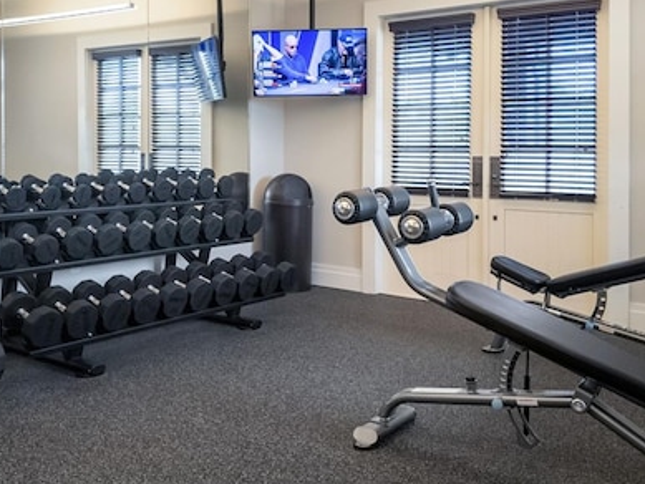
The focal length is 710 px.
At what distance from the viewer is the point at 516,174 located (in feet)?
17.3

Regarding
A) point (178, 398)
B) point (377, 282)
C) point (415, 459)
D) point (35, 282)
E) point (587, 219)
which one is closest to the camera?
point (415, 459)

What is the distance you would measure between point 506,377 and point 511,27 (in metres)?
3.29

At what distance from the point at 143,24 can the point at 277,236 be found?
1.98 m

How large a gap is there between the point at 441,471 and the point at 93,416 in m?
1.47

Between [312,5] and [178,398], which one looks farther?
[312,5]

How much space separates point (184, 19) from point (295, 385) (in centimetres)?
309

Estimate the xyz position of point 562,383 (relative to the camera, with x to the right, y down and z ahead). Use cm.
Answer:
(118, 70, 366)

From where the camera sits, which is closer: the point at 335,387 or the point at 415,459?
the point at 415,459

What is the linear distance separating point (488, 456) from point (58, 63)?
11.2 ft

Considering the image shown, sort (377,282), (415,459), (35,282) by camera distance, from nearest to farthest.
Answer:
(415,459) → (35,282) → (377,282)

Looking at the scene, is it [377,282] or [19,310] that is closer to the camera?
[19,310]

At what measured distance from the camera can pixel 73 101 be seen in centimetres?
454

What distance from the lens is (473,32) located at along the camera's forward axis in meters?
5.37

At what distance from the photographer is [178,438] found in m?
2.81

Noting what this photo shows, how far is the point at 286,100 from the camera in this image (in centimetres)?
621

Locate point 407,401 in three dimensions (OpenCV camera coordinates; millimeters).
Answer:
(325, 624, 2839)

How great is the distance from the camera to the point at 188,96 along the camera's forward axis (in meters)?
5.32

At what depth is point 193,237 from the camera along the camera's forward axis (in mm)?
4389

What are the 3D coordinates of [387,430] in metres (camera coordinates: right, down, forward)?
(0.25, 0.73, 2.82)

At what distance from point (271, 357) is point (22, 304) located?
137 centimetres

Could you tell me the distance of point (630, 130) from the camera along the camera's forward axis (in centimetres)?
473

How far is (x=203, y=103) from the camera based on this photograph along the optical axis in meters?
5.45
